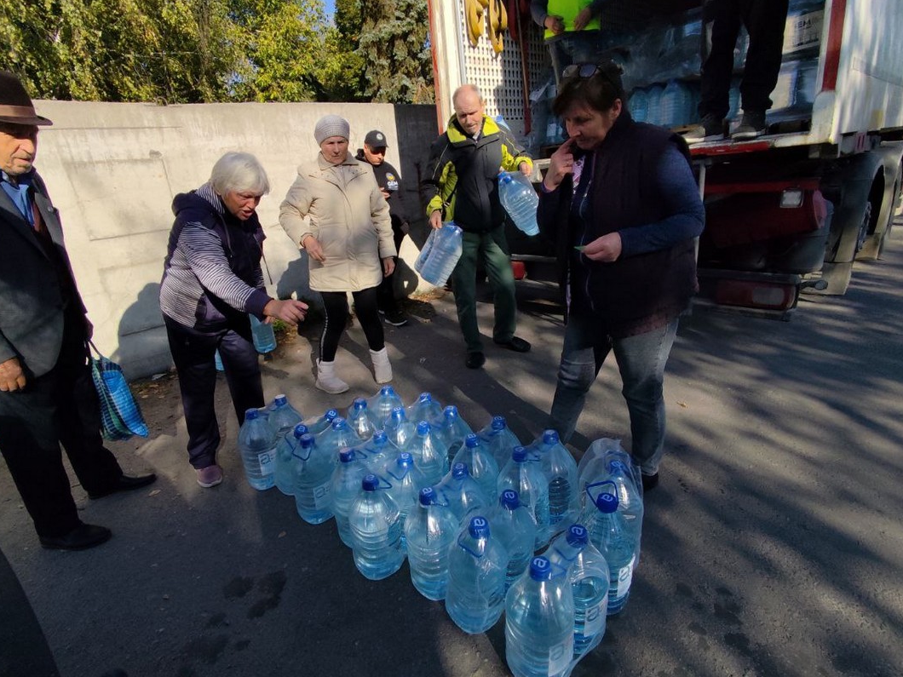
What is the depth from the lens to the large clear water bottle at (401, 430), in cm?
284.0
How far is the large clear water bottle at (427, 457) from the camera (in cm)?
268.9
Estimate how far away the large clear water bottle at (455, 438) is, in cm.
290.6
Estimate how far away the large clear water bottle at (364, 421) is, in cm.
302.3
